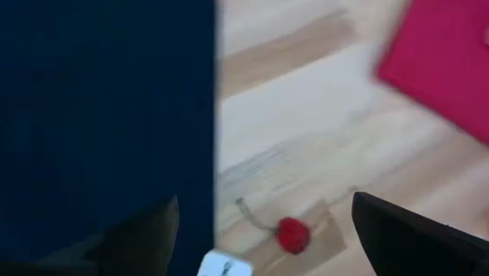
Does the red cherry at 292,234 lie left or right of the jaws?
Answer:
Right
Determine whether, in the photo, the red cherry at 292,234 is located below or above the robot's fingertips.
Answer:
Below
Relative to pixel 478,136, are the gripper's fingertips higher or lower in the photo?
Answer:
Lower
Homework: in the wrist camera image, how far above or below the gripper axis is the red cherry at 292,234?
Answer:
Down 5.0 cm
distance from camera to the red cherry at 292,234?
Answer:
Approx. 17.6 cm
